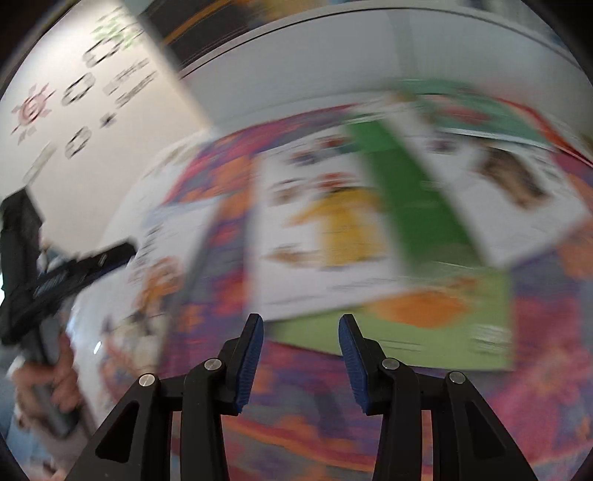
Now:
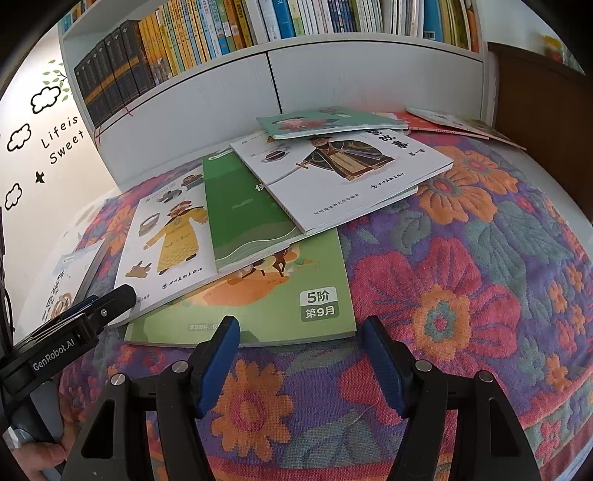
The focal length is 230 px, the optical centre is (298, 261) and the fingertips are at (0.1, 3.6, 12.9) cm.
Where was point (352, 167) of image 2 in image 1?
[518, 193]
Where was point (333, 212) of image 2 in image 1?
[512, 248]
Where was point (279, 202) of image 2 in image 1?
[457, 214]
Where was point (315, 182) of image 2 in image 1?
[490, 200]
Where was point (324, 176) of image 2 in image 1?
[496, 195]
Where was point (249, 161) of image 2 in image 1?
[406, 143]
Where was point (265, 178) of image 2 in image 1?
[435, 175]
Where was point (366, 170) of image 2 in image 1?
[529, 200]
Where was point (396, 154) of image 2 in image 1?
[550, 188]
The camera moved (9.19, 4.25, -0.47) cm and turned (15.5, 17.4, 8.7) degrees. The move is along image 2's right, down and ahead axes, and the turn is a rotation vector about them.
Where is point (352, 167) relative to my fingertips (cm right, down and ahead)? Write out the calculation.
Same point in image 1: (518, 193)
Lens distortion: too large to triangulate
Depth ≈ 19.0 cm
Right of the camera ≈ 4.8 cm
Down from the camera ≈ -8.5 cm
Offset = (right, down, depth) - fingertips = (4.8, -8.5, 19.0) - (0.1, 3.6, 12.9) = (4.7, -12.1, 6.1) cm
Would closing now pinch that exact spot? no
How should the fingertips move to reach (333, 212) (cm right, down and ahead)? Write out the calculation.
Same point in image 1: (512, 248)
Lens distortion: too large to triangulate
Depth ≈ 16.1 cm
Right of the camera ≈ 2.5 cm
Down from the camera ≈ -3.6 cm
Offset = (right, down, depth) - fingertips = (2.5, -3.6, 16.1) - (0.1, 3.6, 12.9) = (2.4, -7.2, 3.2) cm
Would closing now pinch that exact spot? no
